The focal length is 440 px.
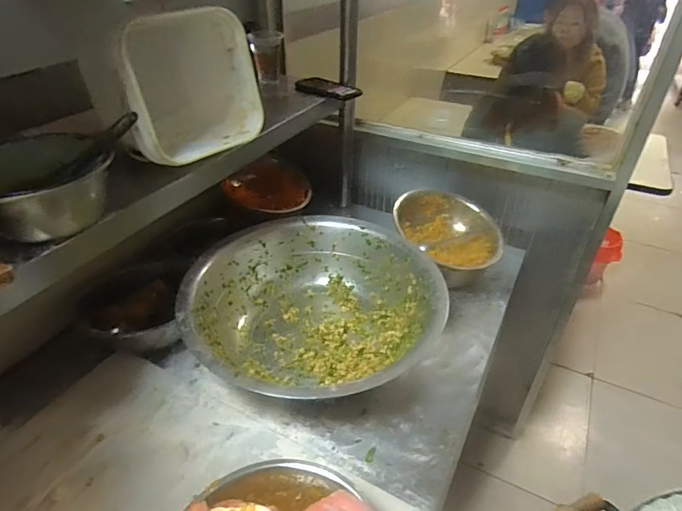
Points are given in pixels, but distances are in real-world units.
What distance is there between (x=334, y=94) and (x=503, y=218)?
56.1cm

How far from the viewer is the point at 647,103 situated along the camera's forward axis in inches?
35.13

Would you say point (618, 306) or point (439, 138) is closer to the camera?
point (439, 138)

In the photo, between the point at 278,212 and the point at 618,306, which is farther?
the point at 618,306

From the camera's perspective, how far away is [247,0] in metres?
1.161

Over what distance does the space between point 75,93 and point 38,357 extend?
18.95 inches

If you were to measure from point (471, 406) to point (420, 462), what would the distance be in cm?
15.1

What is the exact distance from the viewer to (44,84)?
2.266 ft

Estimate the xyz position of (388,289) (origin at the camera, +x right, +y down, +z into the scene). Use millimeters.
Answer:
(104, 75, 976)

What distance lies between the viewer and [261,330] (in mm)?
938

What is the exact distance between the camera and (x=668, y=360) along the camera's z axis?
1786 mm

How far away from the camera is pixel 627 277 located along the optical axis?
217.4 centimetres

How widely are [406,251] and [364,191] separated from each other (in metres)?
0.493

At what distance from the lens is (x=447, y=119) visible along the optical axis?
1.899 metres

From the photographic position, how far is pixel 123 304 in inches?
35.41

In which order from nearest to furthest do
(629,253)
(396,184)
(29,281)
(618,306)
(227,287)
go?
(29,281)
(227,287)
(396,184)
(618,306)
(629,253)

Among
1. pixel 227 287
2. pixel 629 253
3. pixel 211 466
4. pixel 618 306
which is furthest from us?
pixel 629 253

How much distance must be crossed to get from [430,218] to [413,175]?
0.660 feet

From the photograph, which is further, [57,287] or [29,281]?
[57,287]

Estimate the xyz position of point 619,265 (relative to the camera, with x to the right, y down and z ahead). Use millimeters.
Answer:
(1363, 48, 2162)

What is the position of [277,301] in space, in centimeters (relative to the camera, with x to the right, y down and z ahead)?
(-14.4, 10.6, 100.6)

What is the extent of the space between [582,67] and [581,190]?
1303 millimetres

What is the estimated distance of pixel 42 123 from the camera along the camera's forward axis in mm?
727
